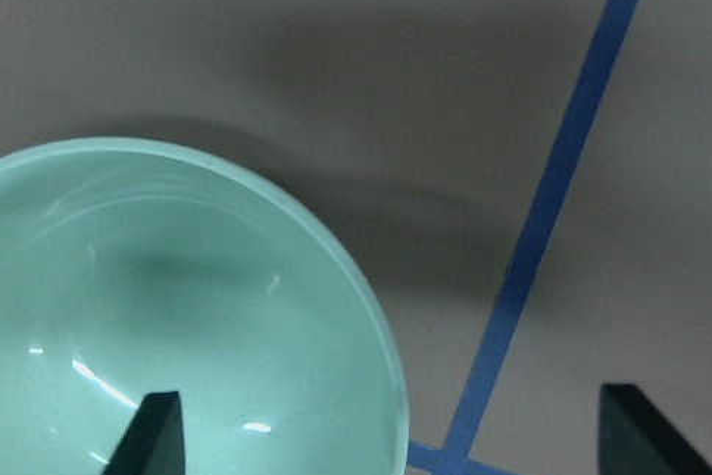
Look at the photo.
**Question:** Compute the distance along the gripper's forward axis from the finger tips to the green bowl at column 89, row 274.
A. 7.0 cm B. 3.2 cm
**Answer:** A.

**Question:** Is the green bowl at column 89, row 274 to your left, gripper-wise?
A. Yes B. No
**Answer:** A.

